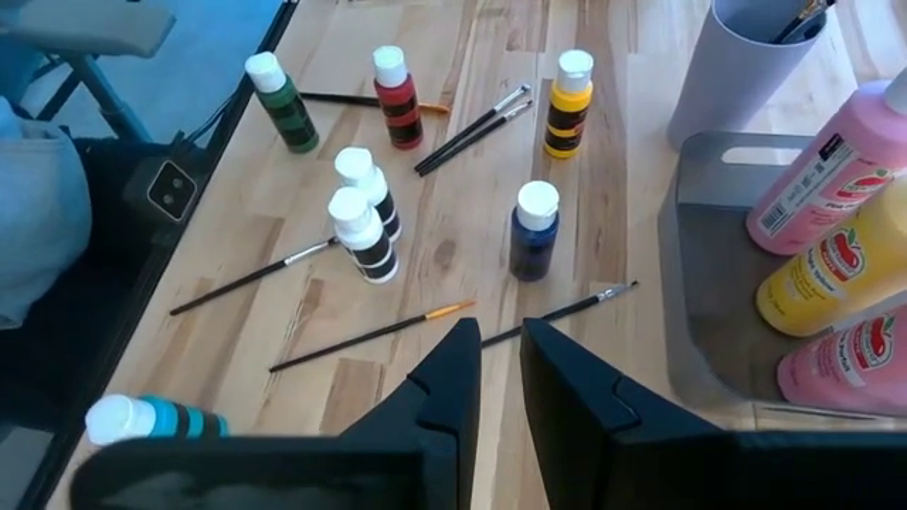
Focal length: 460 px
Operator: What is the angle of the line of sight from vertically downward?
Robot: 27°
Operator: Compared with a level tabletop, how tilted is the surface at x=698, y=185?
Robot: 86°
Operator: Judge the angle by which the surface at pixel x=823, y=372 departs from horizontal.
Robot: 90°
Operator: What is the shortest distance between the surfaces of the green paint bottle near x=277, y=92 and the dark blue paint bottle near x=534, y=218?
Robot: 0.224 m
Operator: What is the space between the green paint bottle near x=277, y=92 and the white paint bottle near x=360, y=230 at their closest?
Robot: 0.140 m
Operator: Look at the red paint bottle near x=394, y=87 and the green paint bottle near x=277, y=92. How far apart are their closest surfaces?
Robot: 0.072 m
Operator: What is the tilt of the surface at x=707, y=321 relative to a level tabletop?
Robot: 3°
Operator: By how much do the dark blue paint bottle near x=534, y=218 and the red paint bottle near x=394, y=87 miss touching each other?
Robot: 0.150 m
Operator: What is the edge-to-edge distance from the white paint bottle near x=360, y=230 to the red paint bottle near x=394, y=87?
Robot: 0.113 m
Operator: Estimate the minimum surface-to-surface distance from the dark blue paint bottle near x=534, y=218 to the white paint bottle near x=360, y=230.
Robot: 0.089 m
